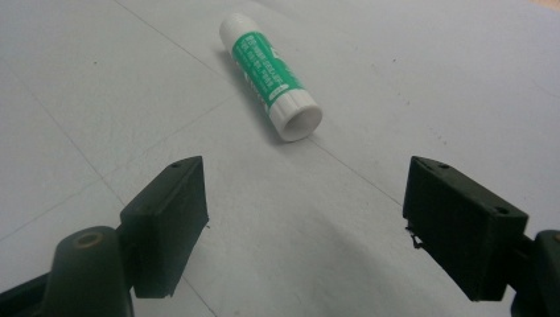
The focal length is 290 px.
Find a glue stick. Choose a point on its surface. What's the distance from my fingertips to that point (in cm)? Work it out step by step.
Where the fingertips would meet: pixel (302, 175), depth ≈ 11.2 cm
Glue stick: pixel (270, 78), depth ≈ 15.5 cm
Forward = object depth - fingertip depth = 15.5 - 11.2 = 4.3 cm
Right of the fingertips ≈ -1.4 cm
Down from the fingertips ≈ -4.9 cm
Straight-line distance = √(forward² + right² + down²) = √(4.3² + (-1.4)² + (-4.9)²) = 6.7 cm
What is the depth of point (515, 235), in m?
0.065
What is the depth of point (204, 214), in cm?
9.6
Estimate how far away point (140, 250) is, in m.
0.065
